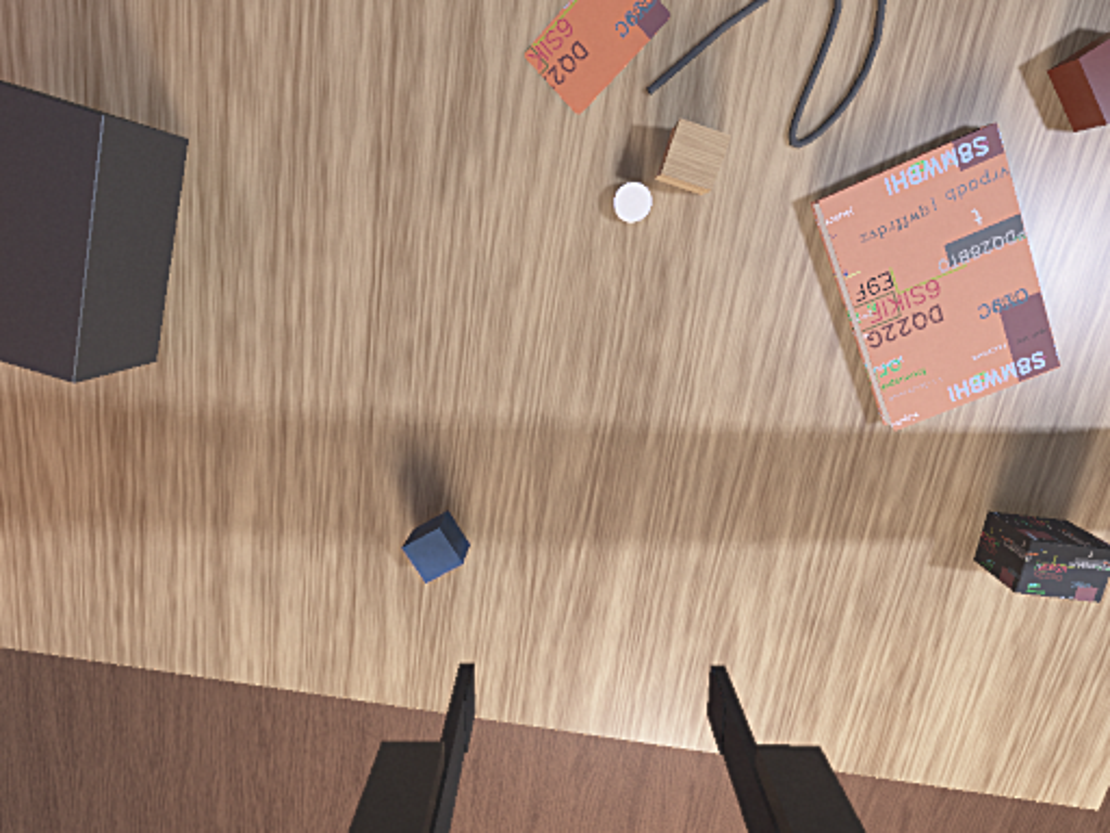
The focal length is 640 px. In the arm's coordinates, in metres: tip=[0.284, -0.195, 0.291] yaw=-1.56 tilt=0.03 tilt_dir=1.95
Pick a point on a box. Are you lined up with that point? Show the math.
Box: at (83, 235)
Where the gripper would land: (584, 404)
Offset right in the picture ≈ -0.306 m
Offset up in the picture ≈ 0.120 m
Picture right, in the arm's axes = (cos(yaw), sin(yaw)) = (cos(-1.56), sin(-1.56)) = (0.011, -1.000)
Picture up, in the arm's axes = (-sin(yaw), cos(yaw)) = (1.000, 0.011)
Move = offset right × picture right + offset up × picture up = -0.306 × (0.011, -1.000) + 0.120 × (1.000, 0.011) = (0.117, 0.307) m
Target = tip + move = (0.284, -0.195) + (0.117, 0.307) = (0.401, 0.112) m
Length of the move = √(0.117² + 0.307²) = 0.329 m
Lined up (within 0.02 m)? 0.329 ≥ 0.02, so no
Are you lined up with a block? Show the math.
Block: at (692, 157)
Where the gripper would land: (584, 404)
Offset right in the picture ≈ 0.066 m
Offset up in the picture ≈ 0.172 m
Picture right, in the arm's axes = (cos(yaw), sin(yaw)) = (cos(-1.56), sin(-1.56)) = (0.011, -1.000)
Picture up, in the arm's axes = (-sin(yaw), cos(yaw)) = (1.000, 0.011)
Move = offset right × picture right + offset up × picture up = 0.066 × (0.011, -1.000) + 0.172 × (1.000, 0.011) = (0.173, -0.064) m
Target = tip + move = (0.284, -0.195) + (0.173, -0.064) = (0.457, -0.259) m
Length of the move = √(0.173² + (-0.064)²) = 0.184 m
Lined up (within 0.02 m)? 0.184 ≥ 0.02, so no
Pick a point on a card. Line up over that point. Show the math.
Card: at (592, 44)
Where the gripper would land: (584, 404)
Offset right in the picture ≈ 0.002 m
Offset up in the picture ≈ 0.247 m
Picture right, in the arm's axes = (cos(yaw), sin(yaw)) = (cos(-1.56), sin(-1.56)) = (0.011, -1.000)
Picture up, in the arm's axes = (-sin(yaw), cos(yaw)) = (1.000, 0.011)
Move = offset right × picture right + offset up × picture up = 0.002 × (0.011, -1.000) + 0.247 × (1.000, 0.011) = (0.247, 0.001) m
Target = tip + move = (0.284, -0.195) + (0.247, 0.001) = (0.531, -0.194) m
Length of the move = √(0.247² + 0.001²) = 0.247 m
Lined up to begin with (within 0.02 m)? 0.247 ≥ 0.02, so no
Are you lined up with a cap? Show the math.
Cap: at (631, 202)
Where the gripper would land: (584, 404)
Offset right in the picture ≈ 0.030 m
Offset up in the picture ≈ 0.146 m
Picture right, in the arm's axes = (cos(yaw), sin(yaw)) = (cos(-1.56), sin(-1.56)) = (0.011, -1.000)
Picture up, in the arm's axes = (-sin(yaw), cos(yaw)) = (1.000, 0.011)
Move = offset right × picture right + offset up × picture up = 0.030 × (0.011, -1.000) + 0.146 × (1.000, 0.011) = (0.146, -0.028) m
Target = tip + move = (0.284, -0.195) + (0.146, -0.028) = (0.430, -0.223) m
Length of the move = √(0.146² + (-0.028)²) = 0.149 m
Lined up (within 0.02 m)? 0.149 ≥ 0.02, so no
